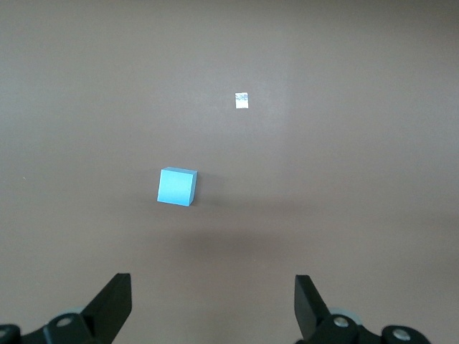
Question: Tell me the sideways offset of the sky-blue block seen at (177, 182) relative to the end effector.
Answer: Left 0.091 metres.

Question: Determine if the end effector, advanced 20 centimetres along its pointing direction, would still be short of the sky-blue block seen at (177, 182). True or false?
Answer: True.

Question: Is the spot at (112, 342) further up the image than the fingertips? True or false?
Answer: False.

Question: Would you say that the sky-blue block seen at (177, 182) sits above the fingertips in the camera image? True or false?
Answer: True.

